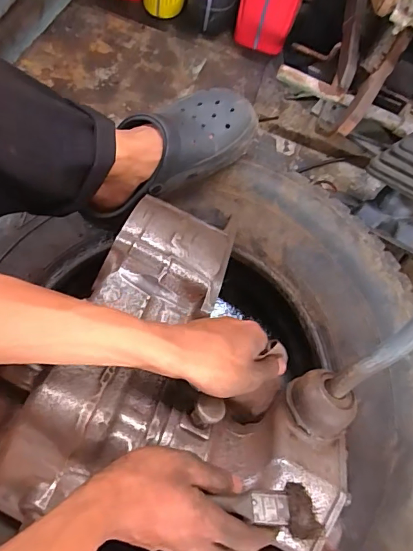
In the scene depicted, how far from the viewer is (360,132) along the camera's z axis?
879 millimetres

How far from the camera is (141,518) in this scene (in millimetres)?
334

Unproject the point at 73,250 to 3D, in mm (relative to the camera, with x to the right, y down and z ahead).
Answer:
(-190, -36, 596)

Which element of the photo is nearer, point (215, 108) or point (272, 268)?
point (215, 108)

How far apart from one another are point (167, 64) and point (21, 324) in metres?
0.756

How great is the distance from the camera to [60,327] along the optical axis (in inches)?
12.54

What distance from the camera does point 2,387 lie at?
1.336ft

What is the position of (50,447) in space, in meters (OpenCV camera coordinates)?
(-0.135, 0.147, 0.374)

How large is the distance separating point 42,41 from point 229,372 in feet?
2.854

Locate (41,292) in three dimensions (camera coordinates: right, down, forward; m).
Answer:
(-0.129, 0.013, 0.326)

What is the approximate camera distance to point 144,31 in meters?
0.915

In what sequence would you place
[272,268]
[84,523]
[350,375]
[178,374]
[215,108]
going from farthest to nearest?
[272,268] → [215,108] → [350,375] → [178,374] → [84,523]

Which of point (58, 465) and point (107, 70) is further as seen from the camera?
point (107, 70)

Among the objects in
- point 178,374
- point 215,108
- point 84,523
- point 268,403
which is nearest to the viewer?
point 84,523

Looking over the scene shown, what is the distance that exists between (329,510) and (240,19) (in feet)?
2.879

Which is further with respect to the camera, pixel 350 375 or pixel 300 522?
pixel 350 375

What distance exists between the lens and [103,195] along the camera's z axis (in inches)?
20.58

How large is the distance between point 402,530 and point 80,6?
1.104 m

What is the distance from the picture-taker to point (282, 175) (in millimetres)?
631

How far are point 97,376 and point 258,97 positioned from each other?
715 millimetres

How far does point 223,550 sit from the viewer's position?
363 mm

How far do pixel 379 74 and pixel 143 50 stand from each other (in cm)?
48.7

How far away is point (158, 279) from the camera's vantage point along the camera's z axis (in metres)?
0.472
